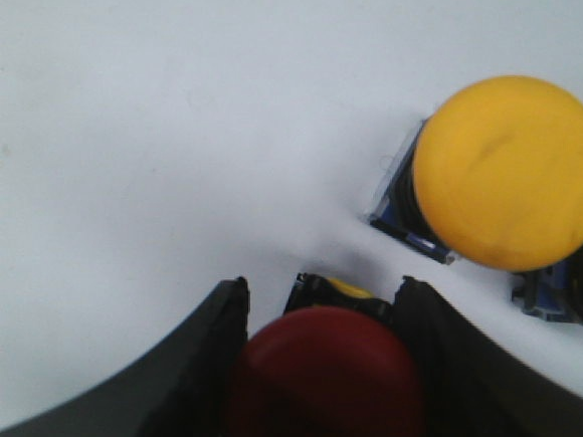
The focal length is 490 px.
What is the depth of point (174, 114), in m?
0.170
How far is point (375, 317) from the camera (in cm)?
12.2
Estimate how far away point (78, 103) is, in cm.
16.9
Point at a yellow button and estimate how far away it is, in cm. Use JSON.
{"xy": [513, 164], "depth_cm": 9.5}
